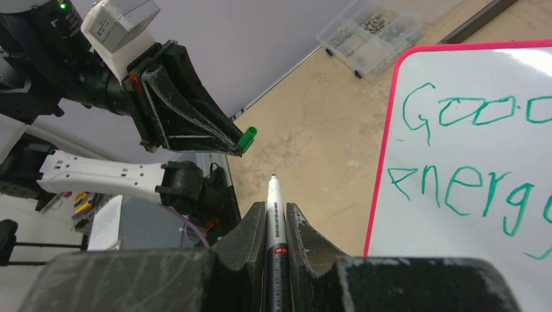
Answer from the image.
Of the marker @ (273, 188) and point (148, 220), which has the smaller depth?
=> the marker @ (273, 188)
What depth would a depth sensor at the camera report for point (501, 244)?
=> 257 millimetres
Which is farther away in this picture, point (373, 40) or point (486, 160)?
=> point (373, 40)
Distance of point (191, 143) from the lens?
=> 313 millimetres
